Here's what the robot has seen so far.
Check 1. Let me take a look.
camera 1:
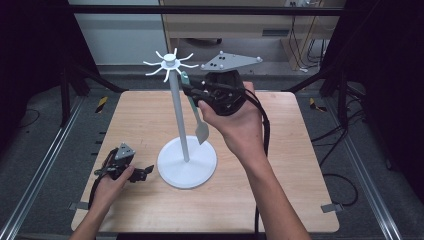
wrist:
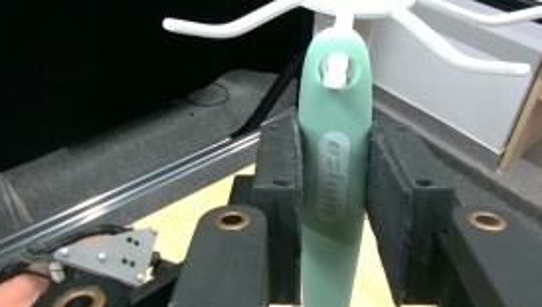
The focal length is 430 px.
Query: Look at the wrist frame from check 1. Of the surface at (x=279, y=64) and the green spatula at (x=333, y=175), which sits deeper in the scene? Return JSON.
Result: {"answer": "surface at (x=279, y=64)"}
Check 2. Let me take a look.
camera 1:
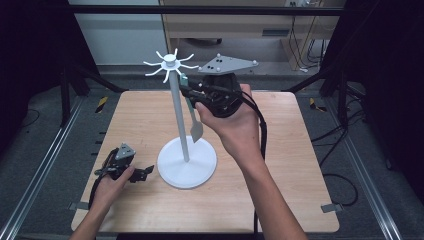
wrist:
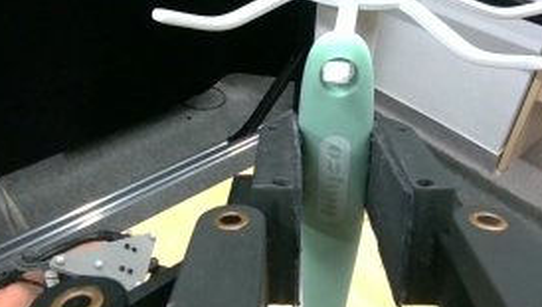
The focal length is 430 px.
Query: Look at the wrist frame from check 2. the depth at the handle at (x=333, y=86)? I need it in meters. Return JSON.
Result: {"answer_m": 0.09}
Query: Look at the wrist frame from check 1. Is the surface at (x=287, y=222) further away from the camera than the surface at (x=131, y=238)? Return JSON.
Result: {"answer": false}
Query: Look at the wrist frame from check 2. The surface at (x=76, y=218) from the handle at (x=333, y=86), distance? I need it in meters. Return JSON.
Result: {"answer_m": 1.45}
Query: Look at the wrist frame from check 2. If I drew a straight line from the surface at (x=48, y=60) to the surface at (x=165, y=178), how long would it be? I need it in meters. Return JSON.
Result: {"answer_m": 0.52}
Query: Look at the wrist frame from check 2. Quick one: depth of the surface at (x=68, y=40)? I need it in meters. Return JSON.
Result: {"answer_m": 1.27}
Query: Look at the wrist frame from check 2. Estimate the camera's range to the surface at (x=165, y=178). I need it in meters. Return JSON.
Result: {"answer_m": 1.51}
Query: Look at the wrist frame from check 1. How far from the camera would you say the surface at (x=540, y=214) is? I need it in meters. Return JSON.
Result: {"answer_m": 1.39}
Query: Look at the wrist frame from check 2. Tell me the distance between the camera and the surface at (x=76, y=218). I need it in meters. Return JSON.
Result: {"answer_m": 1.39}
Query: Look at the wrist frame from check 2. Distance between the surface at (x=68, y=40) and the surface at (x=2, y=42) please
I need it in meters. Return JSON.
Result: {"answer_m": 0.16}
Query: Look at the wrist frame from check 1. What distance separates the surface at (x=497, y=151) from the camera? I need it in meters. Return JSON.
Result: {"answer_m": 1.51}
